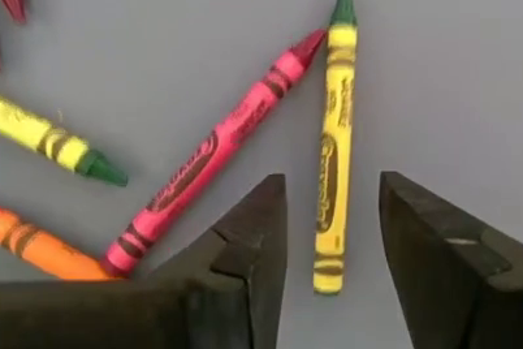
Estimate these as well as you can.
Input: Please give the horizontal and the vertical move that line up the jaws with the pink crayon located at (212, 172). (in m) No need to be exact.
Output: Left by 0.03 metres; up by 0.00 metres.
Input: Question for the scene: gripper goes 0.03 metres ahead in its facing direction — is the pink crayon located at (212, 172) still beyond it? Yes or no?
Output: No.
